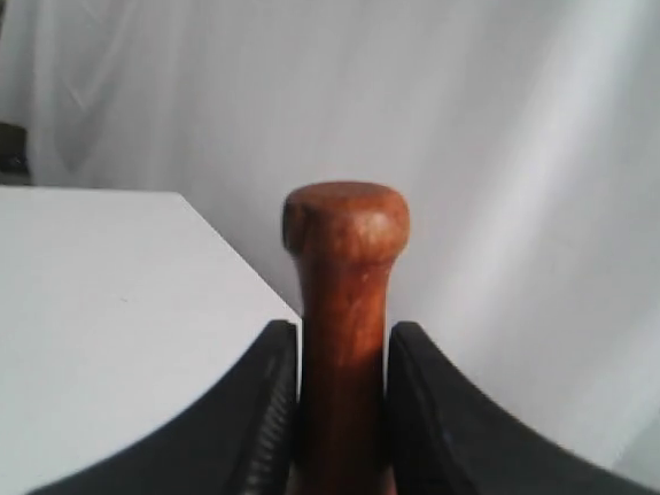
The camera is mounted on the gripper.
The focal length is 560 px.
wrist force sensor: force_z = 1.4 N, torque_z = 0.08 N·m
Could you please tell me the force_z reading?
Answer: 1.4 N
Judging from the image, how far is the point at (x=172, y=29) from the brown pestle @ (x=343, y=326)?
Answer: It comes to 1.290 meters.
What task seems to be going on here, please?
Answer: The gripper seems to be grasping or handling a reddish-brown, knob-topped object near a table.
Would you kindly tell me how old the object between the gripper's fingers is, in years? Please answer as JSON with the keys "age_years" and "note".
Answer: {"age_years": null, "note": "The photo can't show how old the object is."}
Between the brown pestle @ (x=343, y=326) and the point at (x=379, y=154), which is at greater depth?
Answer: I'd go with the point at (x=379, y=154).
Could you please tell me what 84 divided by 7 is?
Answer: 84 divided by 7 is 12.
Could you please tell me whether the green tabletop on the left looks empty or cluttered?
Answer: It's white, not green, and looks mostly empty.
